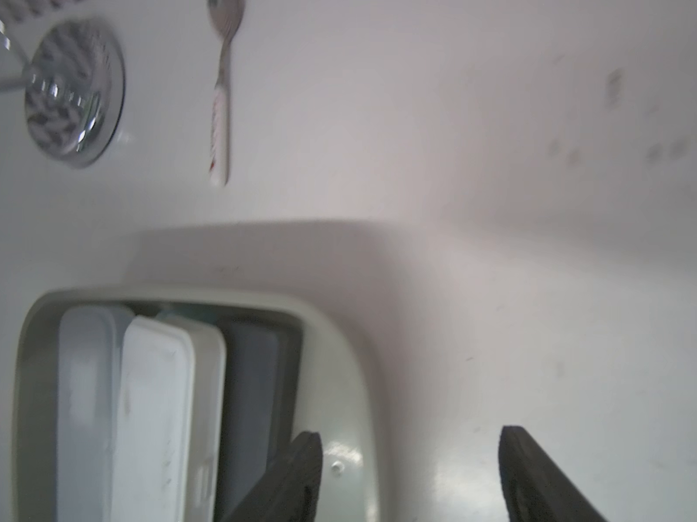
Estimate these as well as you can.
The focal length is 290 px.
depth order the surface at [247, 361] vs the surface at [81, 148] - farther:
the surface at [81, 148]
